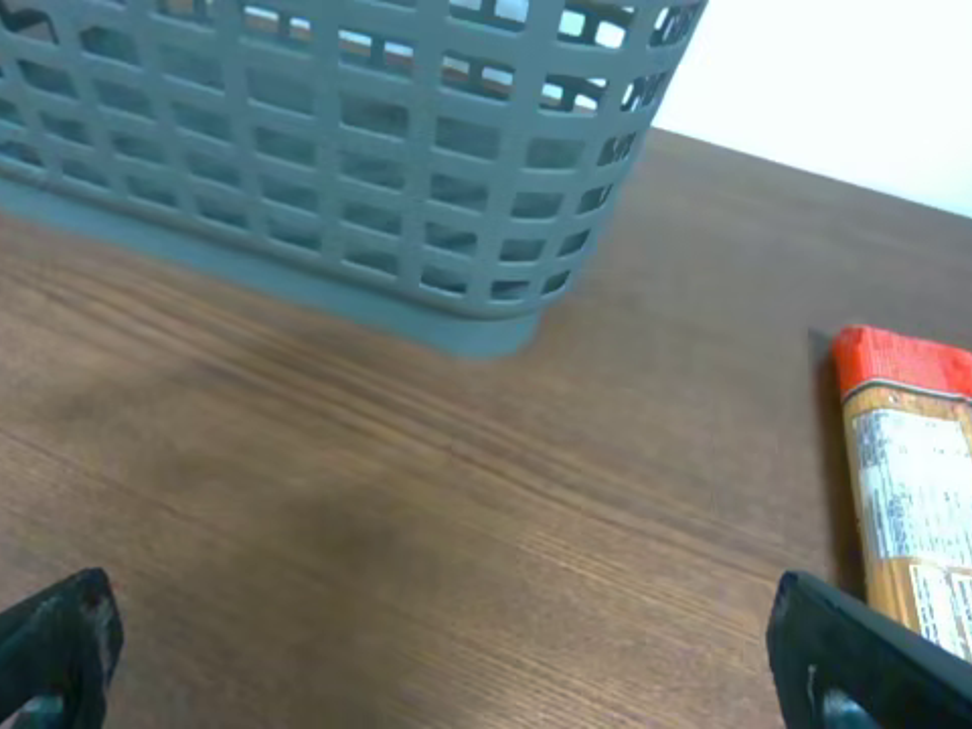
Taken left-right from the claw, the orange cracker pack at (948, 505) is located 20.5 centimeters to the right.
Looking down the gripper's axis, the fingertips are behind the orange cracker pack at (948, 505) by 14.8 centimeters.
